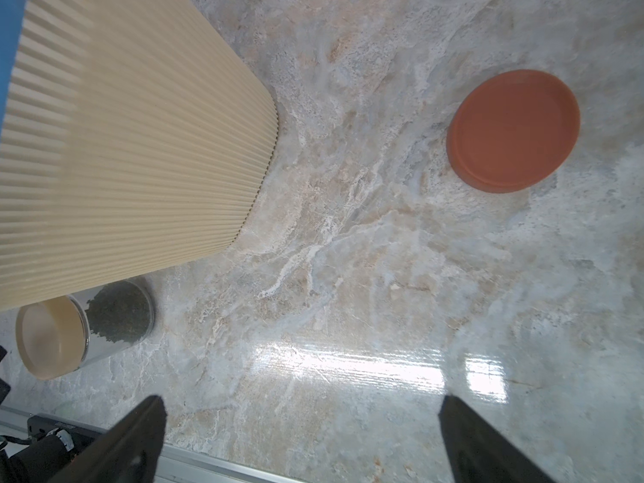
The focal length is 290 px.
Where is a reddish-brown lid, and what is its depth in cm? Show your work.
Location: (517, 120)
Edges: (472, 90), (553, 171)
Size in the image = √((553 − 472)² + (171 − 90)²) = 115 px
Real size ≈ 8.3 cm
Depth = focal length × real size / size in the image = 290 × 8.3 / 115 = 20.9 cm
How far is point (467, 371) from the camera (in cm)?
25.6
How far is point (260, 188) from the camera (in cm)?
31.8
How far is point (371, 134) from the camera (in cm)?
27.4
